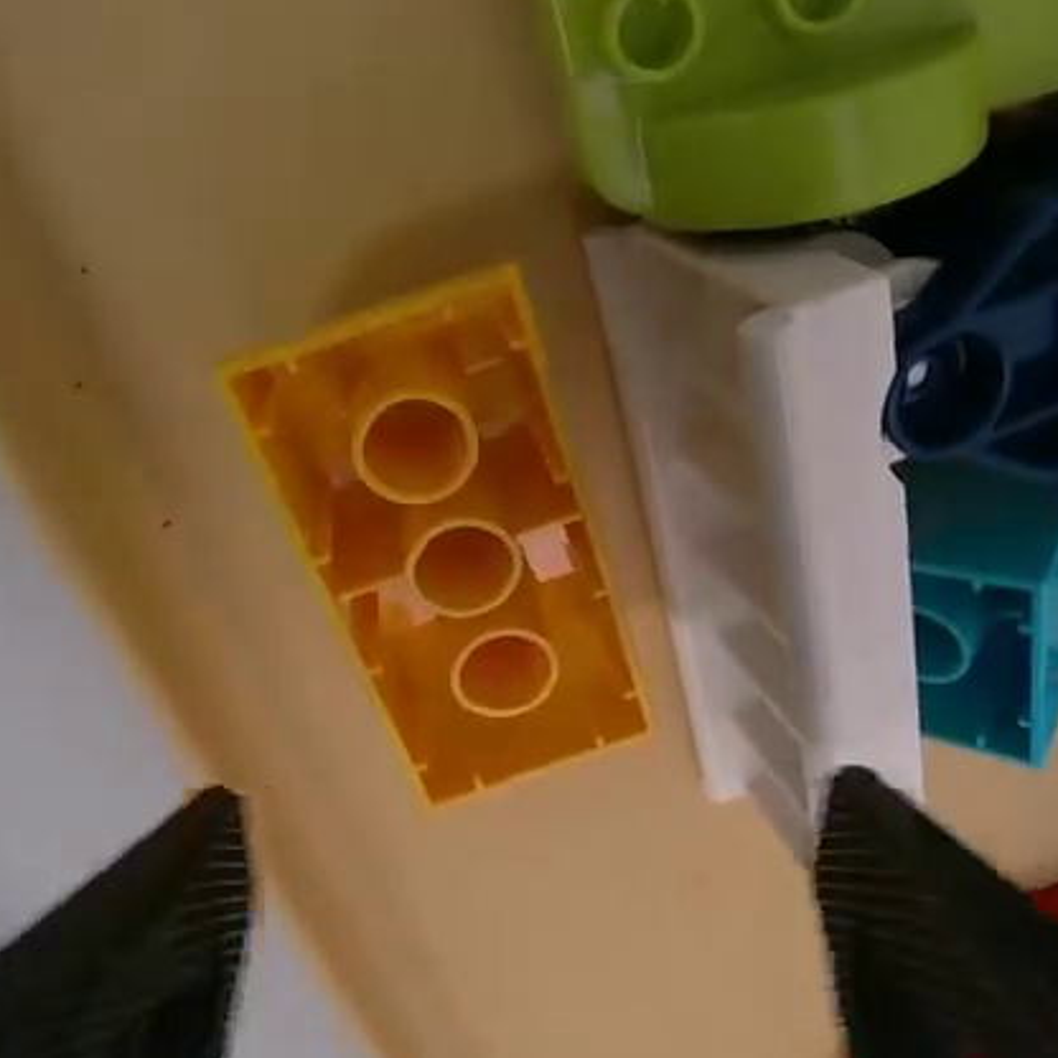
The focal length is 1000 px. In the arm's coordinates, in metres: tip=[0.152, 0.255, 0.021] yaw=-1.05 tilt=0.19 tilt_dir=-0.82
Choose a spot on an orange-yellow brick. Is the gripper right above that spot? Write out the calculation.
Orange-yellow brick: at (464, 573)
Where the gripper would land: (486, 648)
Offset right in the image ≈ -0.003 m
Offset up in the image ≈ 0.010 m
Image right, in the arm's axes = (cos(yaw), sin(yaw)) = (cos(-1.05), sin(-1.05)) = (0.498, -0.867)
Image up, in the arm's axes = (-sin(yaw), cos(yaw)) = (0.867, 0.498)
Move = offset right × image right + offset up × image up = -0.003 × (0.498, -0.867) + 0.010 × (0.867, 0.498) = (0.007, 0.008) m
Goal = tip + move = (0.152, 0.255) + (0.007, 0.008) = (0.159, 0.263) m
Length of the move = √(0.007² + 0.008²) = 0.011 m
Lined up (within 0.02 m)? 0.011 < 0.02, so yes
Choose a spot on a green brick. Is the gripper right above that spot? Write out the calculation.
Green brick: at (789, 31)
Where the gripper would land: (486, 648)
Offset right in the image ≈ 0.031 m
Offset up in the image ≈ 0.070 m
Image right, in the arm's axes = (cos(yaw), sin(yaw)) = (cos(-1.05), sin(-1.05)) = (0.498, -0.867)
Image up, in the arm's axes = (-sin(yaw), cos(yaw)) = (0.867, 0.498)
Move = offset right × image right + offset up × image up = 0.031 × (0.498, -0.867) + 0.070 × (0.867, 0.498) = (0.076, 0.008) m
Goal = tip + move = (0.152, 0.255) + (0.076, 0.008) = (0.228, 0.263) m
Length of the move = √(0.076² + 0.008²) = 0.076 m
Lined up (within 0.02 m)? 0.076 ≥ 0.02, so no
